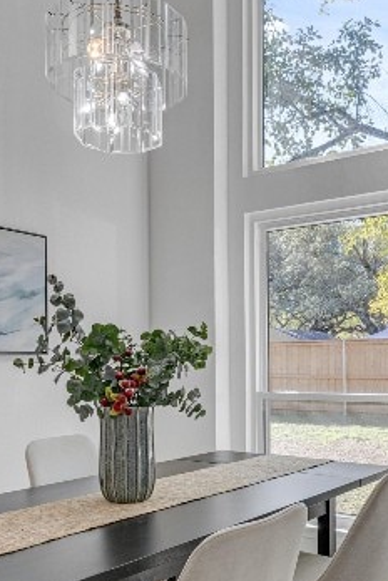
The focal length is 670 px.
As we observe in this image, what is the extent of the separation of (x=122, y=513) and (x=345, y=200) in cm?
237

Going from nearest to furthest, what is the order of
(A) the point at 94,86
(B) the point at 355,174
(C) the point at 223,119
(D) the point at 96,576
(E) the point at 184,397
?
(D) the point at 96,576, (E) the point at 184,397, (A) the point at 94,86, (B) the point at 355,174, (C) the point at 223,119

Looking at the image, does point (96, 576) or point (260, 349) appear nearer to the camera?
point (96, 576)

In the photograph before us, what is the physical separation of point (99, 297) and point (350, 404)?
165cm

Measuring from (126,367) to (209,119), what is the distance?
2559mm

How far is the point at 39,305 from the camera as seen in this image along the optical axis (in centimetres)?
374

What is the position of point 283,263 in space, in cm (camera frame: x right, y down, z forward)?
(55, -15, 407)

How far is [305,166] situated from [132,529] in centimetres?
266

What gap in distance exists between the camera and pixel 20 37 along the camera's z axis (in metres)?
3.82

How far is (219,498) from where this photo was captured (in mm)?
2155

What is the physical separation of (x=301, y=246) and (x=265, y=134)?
2.55 feet

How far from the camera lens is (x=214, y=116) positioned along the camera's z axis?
14.0ft

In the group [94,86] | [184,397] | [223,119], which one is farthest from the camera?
[223,119]

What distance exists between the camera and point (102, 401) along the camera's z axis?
2.02 m

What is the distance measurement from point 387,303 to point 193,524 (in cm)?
214

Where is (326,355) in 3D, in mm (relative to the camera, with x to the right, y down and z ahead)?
(769, 381, 3805)

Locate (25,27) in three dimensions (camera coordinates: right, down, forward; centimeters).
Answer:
(-88, -138, 386)

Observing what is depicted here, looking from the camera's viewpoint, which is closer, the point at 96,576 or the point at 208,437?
the point at 96,576

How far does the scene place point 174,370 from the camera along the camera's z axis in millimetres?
2103

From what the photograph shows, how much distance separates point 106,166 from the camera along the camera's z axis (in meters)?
4.29

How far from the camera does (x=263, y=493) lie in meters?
2.21

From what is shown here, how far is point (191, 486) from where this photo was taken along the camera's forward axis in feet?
7.62
